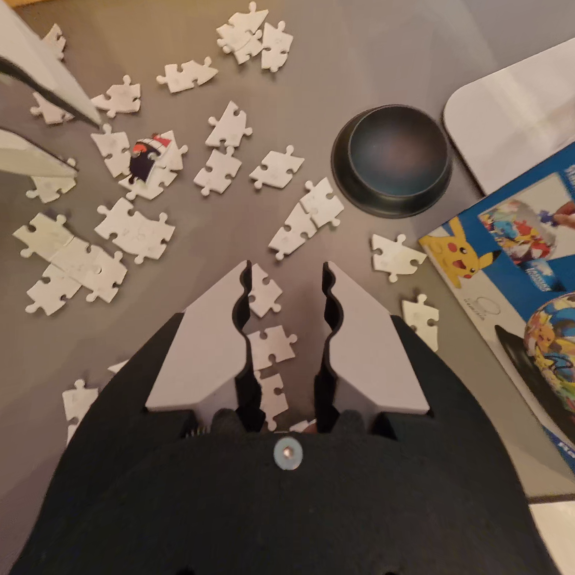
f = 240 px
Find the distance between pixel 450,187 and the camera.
That's 18.2 centimeters.

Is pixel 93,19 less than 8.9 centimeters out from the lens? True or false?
false

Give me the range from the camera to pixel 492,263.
It's roughly 12.9 centimeters from the lens.

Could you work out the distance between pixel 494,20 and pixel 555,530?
About 37.5 centimeters, straight-line.

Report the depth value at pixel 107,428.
About 5.7 centimeters.

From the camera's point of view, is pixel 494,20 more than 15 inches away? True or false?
false

